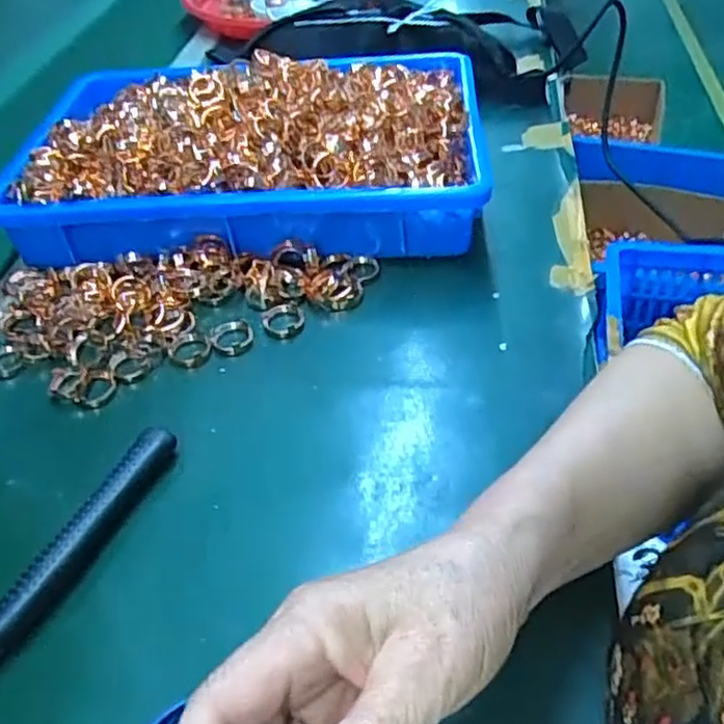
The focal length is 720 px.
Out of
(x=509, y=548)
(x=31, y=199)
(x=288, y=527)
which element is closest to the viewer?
(x=509, y=548)

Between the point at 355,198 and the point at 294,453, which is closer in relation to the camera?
the point at 294,453

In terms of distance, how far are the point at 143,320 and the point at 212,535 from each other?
17.4 cm

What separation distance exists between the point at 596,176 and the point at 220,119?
102.4cm

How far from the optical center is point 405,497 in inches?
15.09

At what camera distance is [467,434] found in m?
0.409

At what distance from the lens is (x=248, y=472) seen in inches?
15.71

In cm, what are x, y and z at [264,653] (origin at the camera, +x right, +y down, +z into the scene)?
(-3.0, 8.8, 22.0)

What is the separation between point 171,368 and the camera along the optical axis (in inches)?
18.09

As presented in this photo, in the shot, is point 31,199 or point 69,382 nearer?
point 69,382

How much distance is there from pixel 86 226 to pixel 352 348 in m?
0.211

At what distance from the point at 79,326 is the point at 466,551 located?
12.88 inches

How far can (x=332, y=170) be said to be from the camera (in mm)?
495

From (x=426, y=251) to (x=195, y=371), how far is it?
188 mm

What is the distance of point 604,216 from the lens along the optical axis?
53.74 inches

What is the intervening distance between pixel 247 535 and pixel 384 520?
0.234 feet

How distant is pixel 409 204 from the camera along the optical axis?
0.478m

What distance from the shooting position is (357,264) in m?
0.517

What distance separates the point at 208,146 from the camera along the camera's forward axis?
491mm

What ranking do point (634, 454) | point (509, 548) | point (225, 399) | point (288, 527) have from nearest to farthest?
point (509, 548) < point (634, 454) < point (288, 527) < point (225, 399)

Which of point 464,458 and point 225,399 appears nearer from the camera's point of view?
point 464,458

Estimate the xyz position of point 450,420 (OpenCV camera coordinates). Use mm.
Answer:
(51, 33, 416)

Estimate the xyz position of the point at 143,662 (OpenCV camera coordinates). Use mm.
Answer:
(-100, 137, 331)
